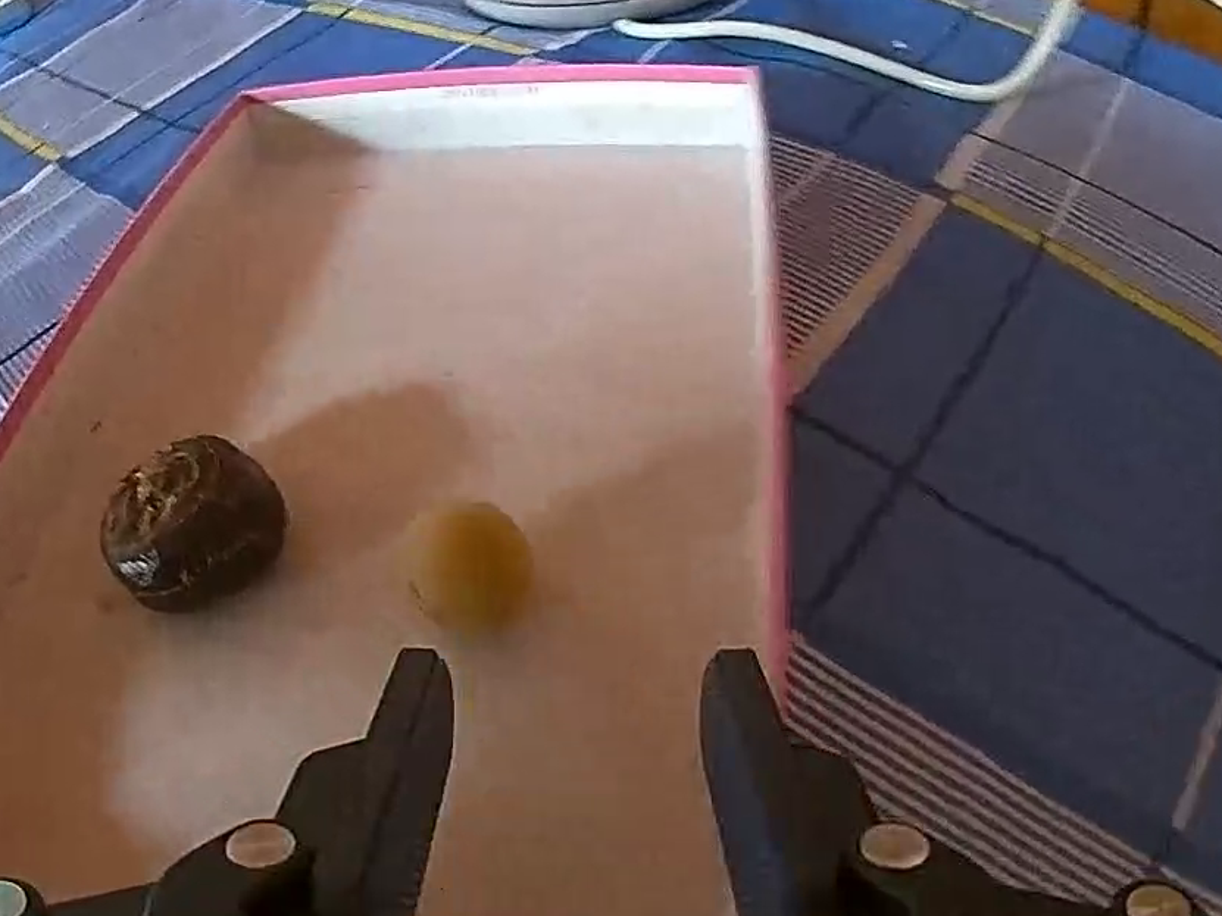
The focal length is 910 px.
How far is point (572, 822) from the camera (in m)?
0.15
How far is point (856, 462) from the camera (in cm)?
20.6
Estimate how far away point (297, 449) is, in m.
0.22
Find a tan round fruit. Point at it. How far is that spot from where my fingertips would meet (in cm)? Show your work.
Where the fingertips would meet: pixel (581, 681), depth ≈ 12.9 cm
Tan round fruit: pixel (466, 550), depth ≈ 17.4 cm
Ahead = object depth - fingertip depth = 17.4 - 12.9 = 4.5 cm
Right of the fingertips ≈ -2.2 cm
Down from the fingertips ≈ -1.3 cm
Distance = √(ahead² + right² + down²) = √(4.5² + (-2.2)² + (-1.3)²) = 5.2 cm
